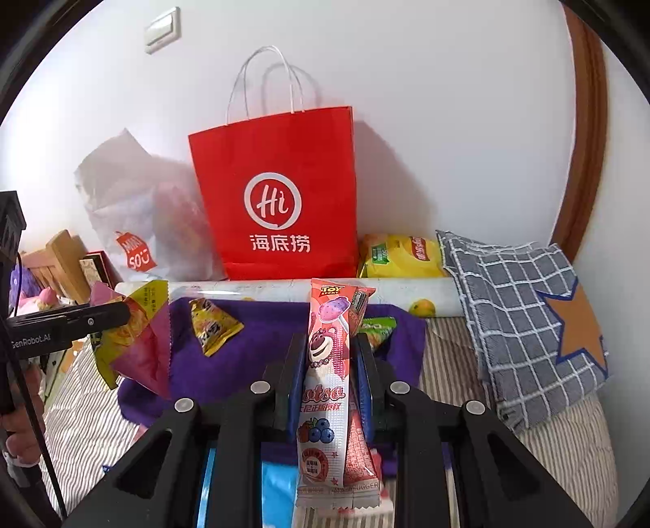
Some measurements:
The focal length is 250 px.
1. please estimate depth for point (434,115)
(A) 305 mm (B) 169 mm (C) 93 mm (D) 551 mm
A
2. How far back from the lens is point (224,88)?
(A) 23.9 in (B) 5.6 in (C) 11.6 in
C
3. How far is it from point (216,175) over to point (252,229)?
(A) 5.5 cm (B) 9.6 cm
B
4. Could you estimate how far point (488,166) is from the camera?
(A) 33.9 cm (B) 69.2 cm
A
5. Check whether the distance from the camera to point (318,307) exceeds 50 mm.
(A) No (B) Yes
B
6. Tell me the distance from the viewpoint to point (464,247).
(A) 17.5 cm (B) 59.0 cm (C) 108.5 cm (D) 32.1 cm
D
